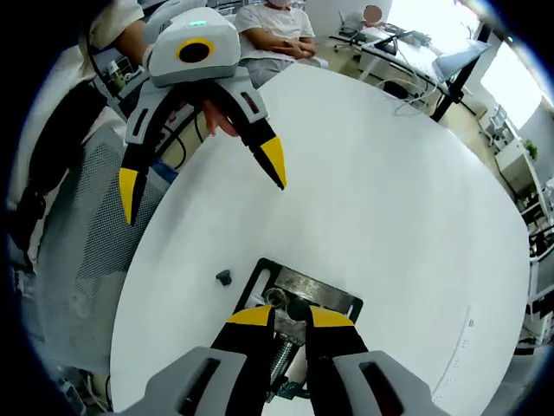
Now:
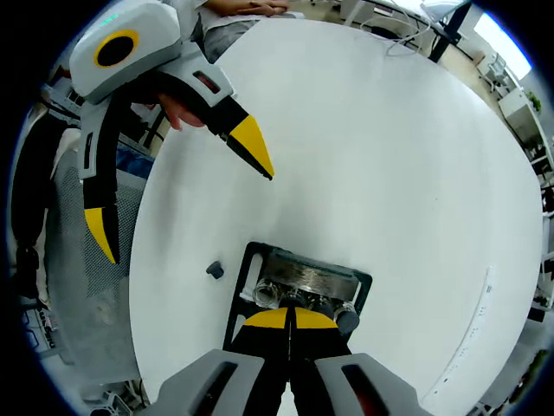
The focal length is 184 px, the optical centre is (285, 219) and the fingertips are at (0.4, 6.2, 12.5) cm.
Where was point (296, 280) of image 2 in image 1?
[302, 290]
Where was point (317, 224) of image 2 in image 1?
[320, 249]
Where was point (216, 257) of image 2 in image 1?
[227, 266]
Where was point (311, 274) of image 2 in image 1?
[315, 286]
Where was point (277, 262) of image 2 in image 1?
[288, 272]
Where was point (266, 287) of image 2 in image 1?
[276, 291]
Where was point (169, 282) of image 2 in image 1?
[173, 282]
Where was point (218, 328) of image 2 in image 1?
[214, 334]
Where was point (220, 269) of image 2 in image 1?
[229, 277]
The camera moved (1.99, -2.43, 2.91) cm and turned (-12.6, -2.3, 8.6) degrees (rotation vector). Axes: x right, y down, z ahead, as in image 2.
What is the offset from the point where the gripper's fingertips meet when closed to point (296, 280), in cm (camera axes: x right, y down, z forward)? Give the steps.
Same point in image 1: (302, 290)
Lens distortion: small
With the camera's turn undone = (302, 290) rotated by (12.6, 2.3, -8.6) degrees = (315, 243)
Shift in y = 243 - 280 = -37 px
Pixels from centre = 243 - 219 = 24 px
Depth = (focal length · move down - pixels from centre · move ahead) / shift = (184 · (-2.43) - 24 · 2.91) / (-37) = (-447.12 - 69.84) / (-37) = -516.96 / (-37) = 14.0 cm
Right of the camera ≈ 0.8 cm
Down from the camera ≈ 4.8 cm
From the fingertips = (right, down, depth) - fingertips = (0.8, 4.8, 14.0) - (0.4, 6.2, 12.5) = (0.4, -1.4, 1.5) cm
If I closed now, would that point be between the fingertips? maybe
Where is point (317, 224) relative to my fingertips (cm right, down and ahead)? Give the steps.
Same point in image 1: (320, 249)
Lens distortion: small
With the camera's turn undone = (320, 249) rotated by (12.6, 2.3, -8.6) degrees = (328, 202)
Shift in y = 202 - 224 = -22 px
Pixels from centre = 202 - 219 = -17 px
Depth = (focal length · move down - pixels from centre · move ahead) / shift = (184 · (-2.43) - (-17) · 2.91) / (-22) = (-447.12 - (-49.47)) / (-22) = -397.65 / (-22) = 18.1 cm
Right of the camera = (x - centre x) · depth / focal length = (317 - 285) · 18.1 / 184 = 3.1 cm
Down from the camera = (y - centre y) · depth / focal length = (224 - 219) · 18.1 / 184 = 0.5 cm
From the fingertips = (right, down, depth) - fingertips = (3.1, 0.5, 18.1) - (0.4, 6.2, 12.5) = (2.7, -5.7, 5.6) cm
If I closed now, would that point be between the fingertips? no
